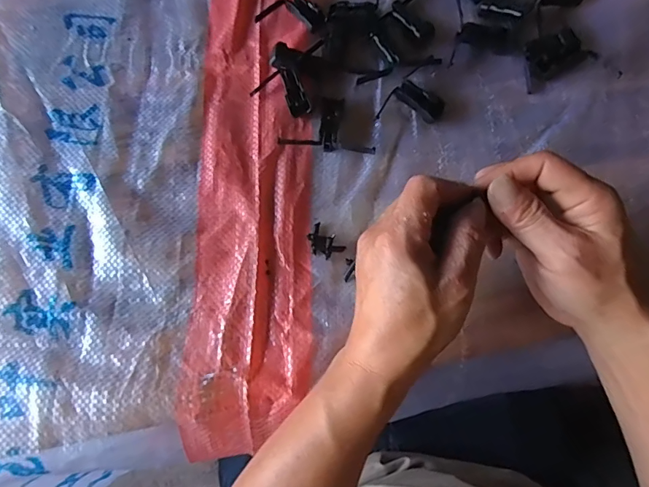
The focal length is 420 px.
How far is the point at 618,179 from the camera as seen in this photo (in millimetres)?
365

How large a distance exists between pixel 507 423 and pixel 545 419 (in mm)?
38

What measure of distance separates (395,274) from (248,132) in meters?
0.212

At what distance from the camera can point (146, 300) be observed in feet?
1.090

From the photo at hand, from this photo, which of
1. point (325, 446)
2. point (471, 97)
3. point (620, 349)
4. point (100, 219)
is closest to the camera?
point (325, 446)

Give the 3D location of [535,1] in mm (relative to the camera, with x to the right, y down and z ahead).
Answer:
(198, -227, 393)

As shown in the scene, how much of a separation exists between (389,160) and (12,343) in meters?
0.334

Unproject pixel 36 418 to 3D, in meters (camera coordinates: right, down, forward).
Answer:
(-0.207, 0.126, 0.302)

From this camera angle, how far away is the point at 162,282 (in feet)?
1.097

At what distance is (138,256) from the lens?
1.106 feet

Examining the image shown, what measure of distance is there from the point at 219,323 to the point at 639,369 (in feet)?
0.921

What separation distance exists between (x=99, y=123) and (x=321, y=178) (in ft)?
0.670

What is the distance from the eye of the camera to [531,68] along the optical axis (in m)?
0.386

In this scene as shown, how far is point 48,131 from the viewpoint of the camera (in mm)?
372

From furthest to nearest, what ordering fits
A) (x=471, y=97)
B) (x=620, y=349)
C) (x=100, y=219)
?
(x=471, y=97) → (x=100, y=219) → (x=620, y=349)

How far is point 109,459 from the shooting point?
12.40 inches

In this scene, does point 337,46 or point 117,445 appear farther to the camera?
point 337,46

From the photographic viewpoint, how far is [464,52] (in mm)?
396

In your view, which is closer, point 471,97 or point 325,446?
point 325,446

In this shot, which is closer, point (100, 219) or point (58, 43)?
point (100, 219)

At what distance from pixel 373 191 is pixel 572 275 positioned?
0.169 metres

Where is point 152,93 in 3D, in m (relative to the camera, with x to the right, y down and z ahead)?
(-0.158, -0.138, 0.385)

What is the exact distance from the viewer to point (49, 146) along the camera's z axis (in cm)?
36.8
